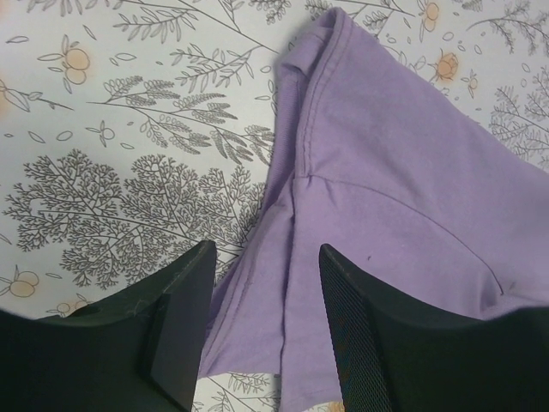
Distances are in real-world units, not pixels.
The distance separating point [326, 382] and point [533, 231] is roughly 23 centimetres.
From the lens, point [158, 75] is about 17 centimetres away.
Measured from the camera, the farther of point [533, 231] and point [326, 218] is point [533, 231].
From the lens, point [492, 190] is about 25 centimetres away.
